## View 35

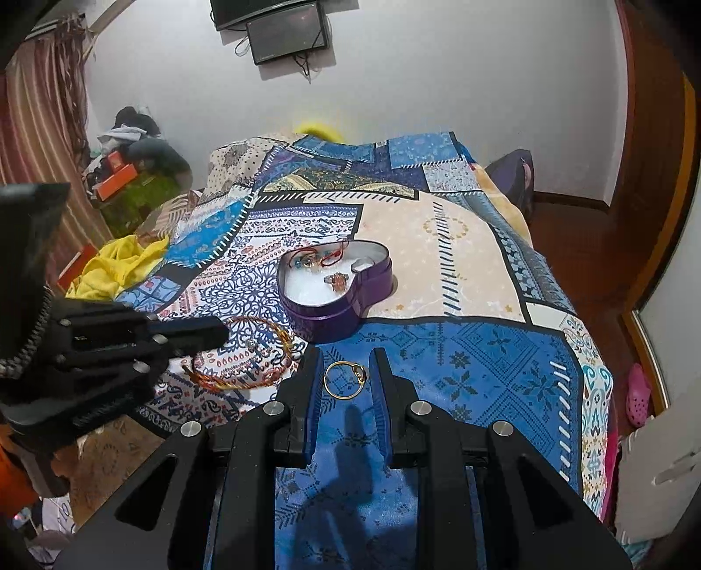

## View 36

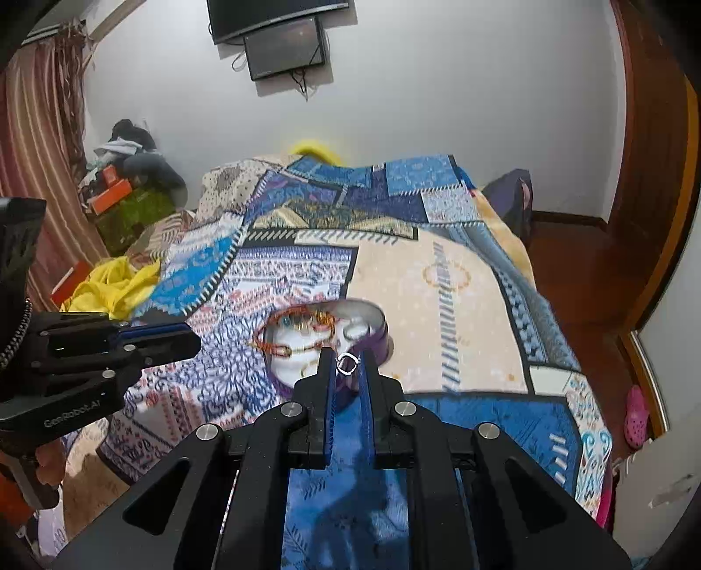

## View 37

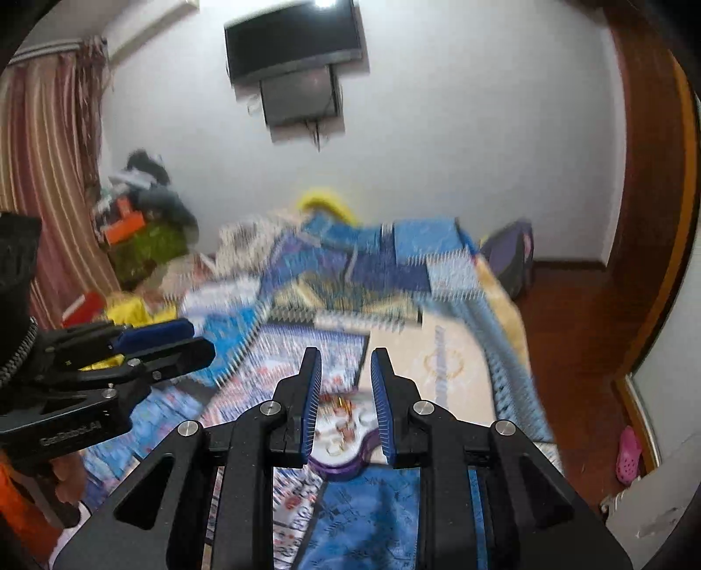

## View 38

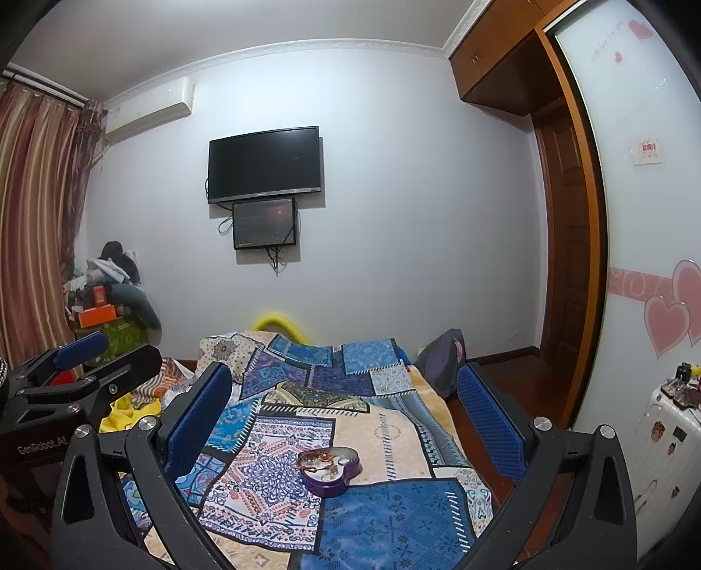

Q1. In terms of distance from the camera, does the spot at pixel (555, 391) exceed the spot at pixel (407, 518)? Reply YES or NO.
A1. YES

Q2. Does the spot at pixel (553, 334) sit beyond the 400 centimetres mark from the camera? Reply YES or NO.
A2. NO

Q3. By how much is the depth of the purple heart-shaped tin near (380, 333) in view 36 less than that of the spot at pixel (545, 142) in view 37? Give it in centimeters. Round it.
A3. 83 centimetres

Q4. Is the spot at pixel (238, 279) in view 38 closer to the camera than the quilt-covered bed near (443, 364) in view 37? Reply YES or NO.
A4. NO

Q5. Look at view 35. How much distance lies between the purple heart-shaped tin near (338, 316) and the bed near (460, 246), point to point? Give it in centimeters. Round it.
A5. roughly 16 centimetres

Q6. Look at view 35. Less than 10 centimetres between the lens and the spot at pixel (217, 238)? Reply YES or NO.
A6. NO

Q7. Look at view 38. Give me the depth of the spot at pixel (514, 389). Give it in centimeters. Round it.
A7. roughly 146 centimetres

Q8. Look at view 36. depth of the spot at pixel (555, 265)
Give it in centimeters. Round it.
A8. roughly 109 centimetres

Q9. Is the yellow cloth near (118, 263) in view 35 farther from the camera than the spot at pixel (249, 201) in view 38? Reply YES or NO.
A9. NO

